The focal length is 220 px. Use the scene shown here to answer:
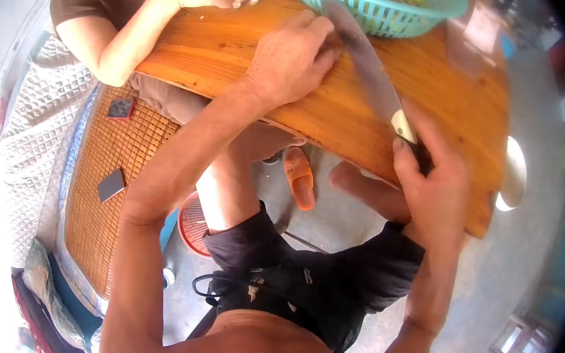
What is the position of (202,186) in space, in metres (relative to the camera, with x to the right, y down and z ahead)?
(-0.142, 0.019, 0.364)

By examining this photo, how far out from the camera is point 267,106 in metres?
0.220

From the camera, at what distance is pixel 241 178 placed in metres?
0.387

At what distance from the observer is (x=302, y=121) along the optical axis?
24.8 cm

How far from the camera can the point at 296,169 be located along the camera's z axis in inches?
34.01

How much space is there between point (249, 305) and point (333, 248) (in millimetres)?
578

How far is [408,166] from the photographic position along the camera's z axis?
17.5 centimetres

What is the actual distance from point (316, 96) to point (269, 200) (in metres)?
0.720

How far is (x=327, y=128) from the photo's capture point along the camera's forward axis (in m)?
0.243

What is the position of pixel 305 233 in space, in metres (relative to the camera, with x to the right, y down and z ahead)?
(0.101, 0.243, 0.889)

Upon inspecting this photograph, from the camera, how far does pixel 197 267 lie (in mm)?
952

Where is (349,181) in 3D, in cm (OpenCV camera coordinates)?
(18.9, 1.4, 58.9)

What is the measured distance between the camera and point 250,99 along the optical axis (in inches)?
8.34

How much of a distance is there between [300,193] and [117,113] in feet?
3.530

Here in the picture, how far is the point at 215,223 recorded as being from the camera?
38.9 cm

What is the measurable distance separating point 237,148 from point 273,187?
1.840 ft
